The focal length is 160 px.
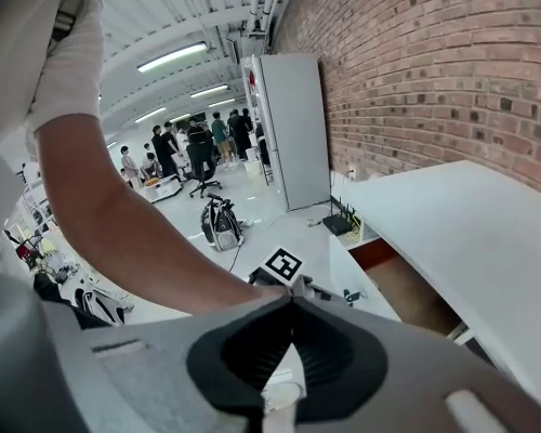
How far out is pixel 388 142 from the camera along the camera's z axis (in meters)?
0.768

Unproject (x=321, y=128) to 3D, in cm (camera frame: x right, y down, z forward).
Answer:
(47.7, -85.3, 140.8)

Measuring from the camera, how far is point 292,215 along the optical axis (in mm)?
1718

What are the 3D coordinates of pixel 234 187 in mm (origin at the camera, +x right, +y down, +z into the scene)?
(-666, -521, 2976)

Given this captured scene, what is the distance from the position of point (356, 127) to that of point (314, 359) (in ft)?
4.508

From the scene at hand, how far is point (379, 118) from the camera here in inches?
30.67

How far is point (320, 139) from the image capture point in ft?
4.784

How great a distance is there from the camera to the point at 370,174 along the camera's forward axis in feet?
3.439

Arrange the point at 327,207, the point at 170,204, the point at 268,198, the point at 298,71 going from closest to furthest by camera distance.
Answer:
the point at 298,71 → the point at 327,207 → the point at 268,198 → the point at 170,204

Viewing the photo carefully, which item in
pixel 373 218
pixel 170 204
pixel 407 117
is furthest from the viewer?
pixel 170 204

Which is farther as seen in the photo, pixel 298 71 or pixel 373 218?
pixel 298 71

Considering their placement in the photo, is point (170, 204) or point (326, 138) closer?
point (326, 138)

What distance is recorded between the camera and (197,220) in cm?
220.0

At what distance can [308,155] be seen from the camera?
4.995 ft

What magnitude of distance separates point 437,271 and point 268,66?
5.466 feet

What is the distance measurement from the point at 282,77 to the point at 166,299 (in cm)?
163.8

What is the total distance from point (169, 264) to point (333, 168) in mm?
1744

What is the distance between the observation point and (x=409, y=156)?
64.9 centimetres

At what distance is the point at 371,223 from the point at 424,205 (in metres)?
0.131

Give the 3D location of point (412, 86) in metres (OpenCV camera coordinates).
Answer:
(0.640, -0.619, 0.466)

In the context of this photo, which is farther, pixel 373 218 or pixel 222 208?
pixel 222 208

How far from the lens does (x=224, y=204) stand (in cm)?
139.2

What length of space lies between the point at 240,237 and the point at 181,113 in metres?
5.909
